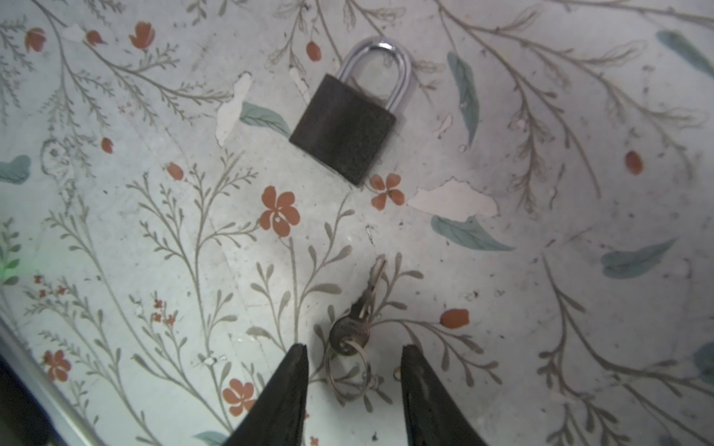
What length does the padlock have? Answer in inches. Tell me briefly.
I'd say 2.2 inches.
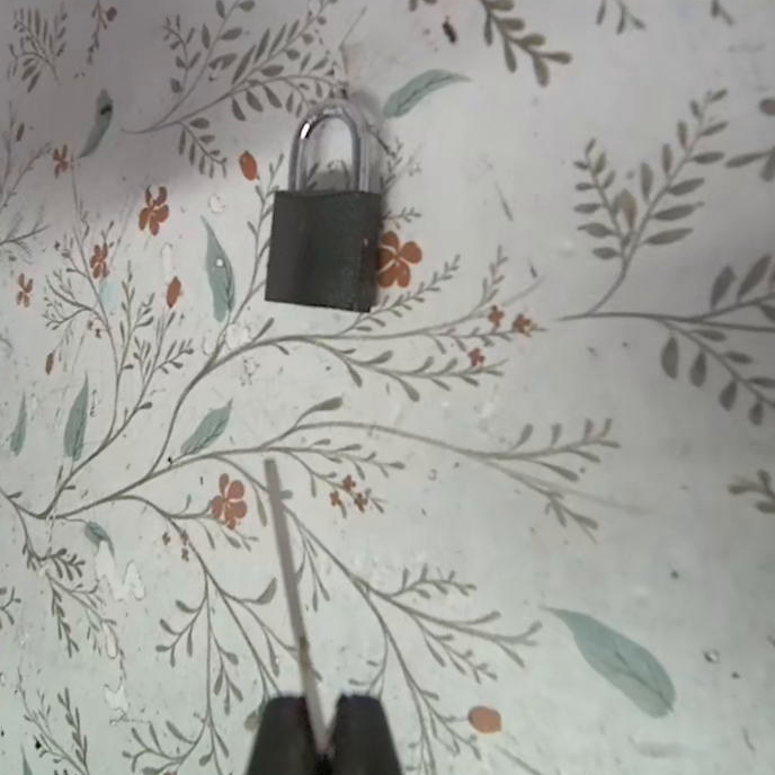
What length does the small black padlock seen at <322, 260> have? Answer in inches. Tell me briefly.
I'd say 2.0 inches.
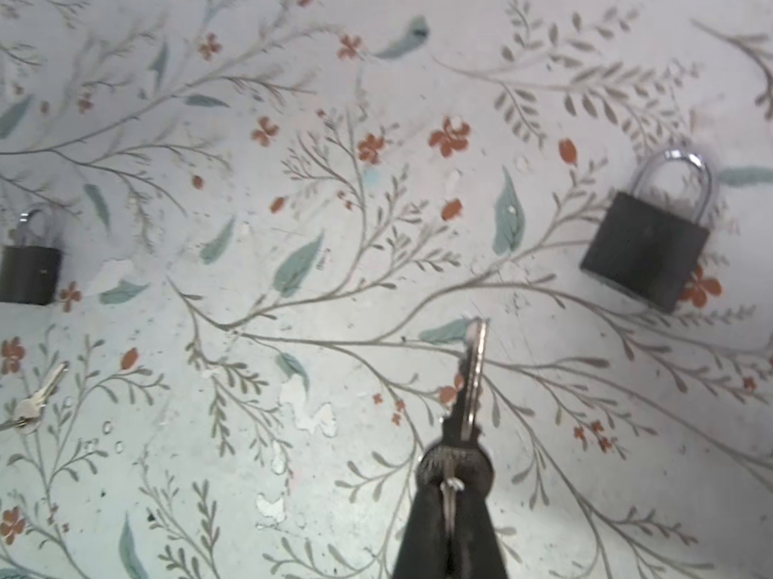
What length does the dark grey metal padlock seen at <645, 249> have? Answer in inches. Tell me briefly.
I'd say 2.1 inches.
